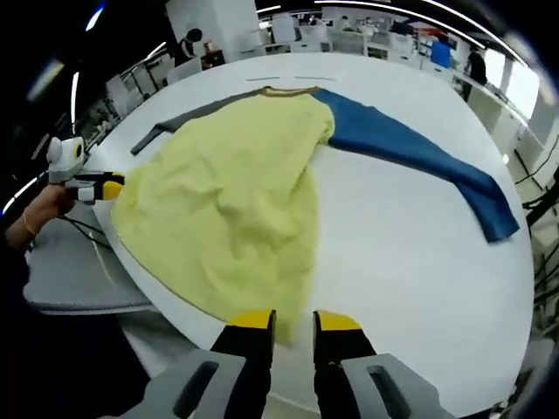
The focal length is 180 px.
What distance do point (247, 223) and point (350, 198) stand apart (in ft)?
0.338

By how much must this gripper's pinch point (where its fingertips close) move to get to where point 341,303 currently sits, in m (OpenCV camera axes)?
(0.028, 0.004, 0.001)

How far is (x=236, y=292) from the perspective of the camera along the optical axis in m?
0.142

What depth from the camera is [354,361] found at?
0.053 metres

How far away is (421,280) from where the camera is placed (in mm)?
123

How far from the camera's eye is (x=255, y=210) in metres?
0.179

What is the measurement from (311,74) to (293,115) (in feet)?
0.986

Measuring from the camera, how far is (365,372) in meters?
0.045

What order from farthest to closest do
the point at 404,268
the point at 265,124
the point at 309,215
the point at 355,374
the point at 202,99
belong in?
the point at 202,99 → the point at 265,124 → the point at 309,215 → the point at 404,268 → the point at 355,374

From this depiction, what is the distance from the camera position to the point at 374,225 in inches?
6.15

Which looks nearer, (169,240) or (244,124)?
(169,240)

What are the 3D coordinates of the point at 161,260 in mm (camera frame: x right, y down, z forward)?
(-145, 40, 170)

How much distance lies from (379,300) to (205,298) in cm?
14.6

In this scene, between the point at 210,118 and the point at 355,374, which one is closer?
the point at 355,374

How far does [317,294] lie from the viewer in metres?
0.134

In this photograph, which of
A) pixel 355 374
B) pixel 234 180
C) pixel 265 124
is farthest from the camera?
pixel 265 124

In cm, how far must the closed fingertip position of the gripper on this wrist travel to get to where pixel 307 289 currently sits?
1.1

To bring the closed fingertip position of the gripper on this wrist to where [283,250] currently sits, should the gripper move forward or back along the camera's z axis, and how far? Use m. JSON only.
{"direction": "forward", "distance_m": 0.026}

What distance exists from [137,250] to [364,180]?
0.963ft

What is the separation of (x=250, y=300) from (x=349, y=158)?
7.32 inches

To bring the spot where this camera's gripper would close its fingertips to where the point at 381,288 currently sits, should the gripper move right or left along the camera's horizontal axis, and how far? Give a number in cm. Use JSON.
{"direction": "right", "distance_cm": 6.1}

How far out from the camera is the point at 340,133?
0.222 m

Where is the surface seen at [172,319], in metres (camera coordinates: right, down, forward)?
(-0.114, 0.092, 0.136)

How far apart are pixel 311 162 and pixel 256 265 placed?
0.130m

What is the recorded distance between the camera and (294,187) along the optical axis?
0.188 m

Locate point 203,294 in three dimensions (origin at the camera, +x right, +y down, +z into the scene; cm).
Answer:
(-7.7, 6.2, 14.5)

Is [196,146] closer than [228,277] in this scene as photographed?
No
